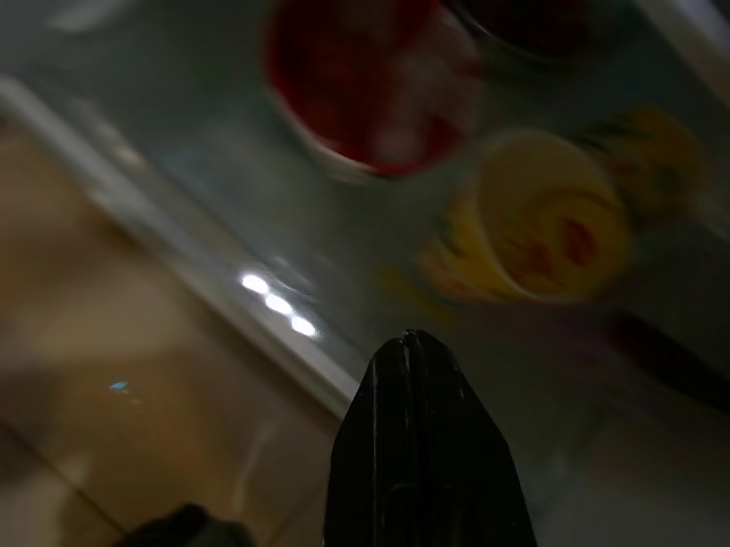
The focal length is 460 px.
Ranking the spot at pixel <586, 214> and the spot at pixel <291, 422> by distance from the camera, which comes out farther?
A: the spot at pixel <291, 422>
B: the spot at pixel <586, 214>
A
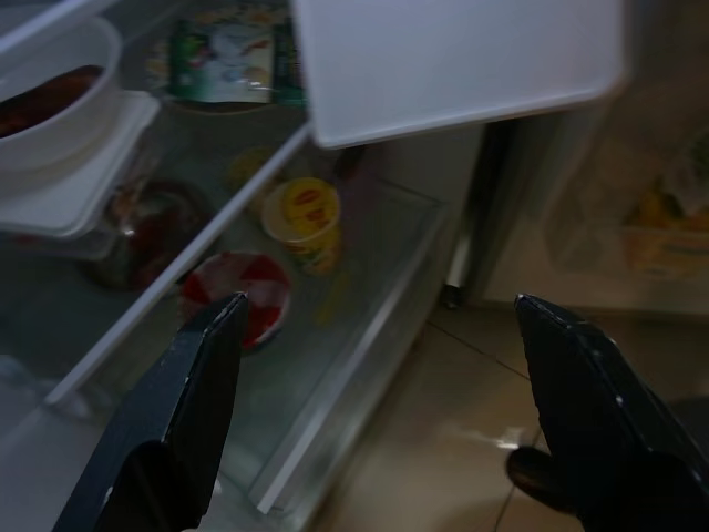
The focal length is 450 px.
Ranking the spot at pixel <135, 462> and the spot at pixel <275, 458> by distance from the camera, which comes out farther?
A: the spot at pixel <135, 462>
B: the spot at pixel <275, 458>
B
